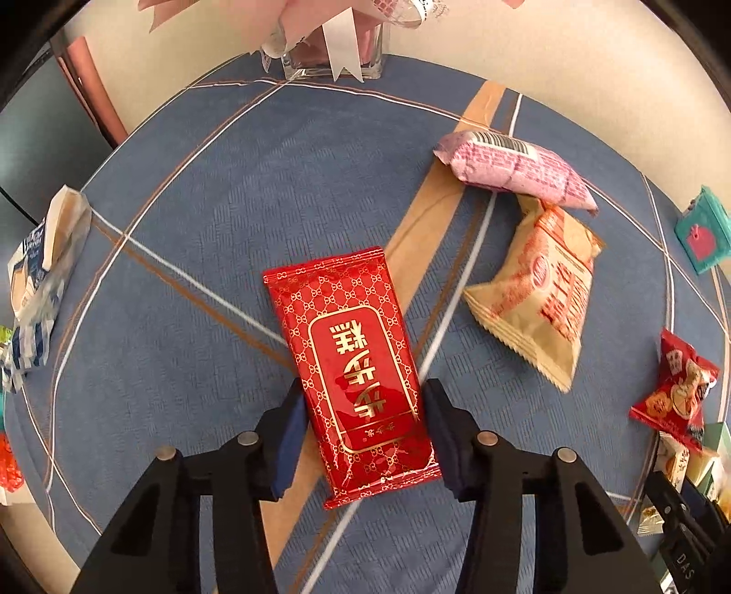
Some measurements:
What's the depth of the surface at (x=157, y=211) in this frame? 0.160 m
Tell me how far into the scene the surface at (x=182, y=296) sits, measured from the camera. 0.136 m
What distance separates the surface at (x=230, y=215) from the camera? 0.154 m
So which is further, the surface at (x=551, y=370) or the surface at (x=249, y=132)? the surface at (x=249, y=132)
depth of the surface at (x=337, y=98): 0.199 m
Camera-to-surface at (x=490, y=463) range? 0.065 m
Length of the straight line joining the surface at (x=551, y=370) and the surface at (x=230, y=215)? 0.194 m
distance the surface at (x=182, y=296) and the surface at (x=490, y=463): 0.165 m
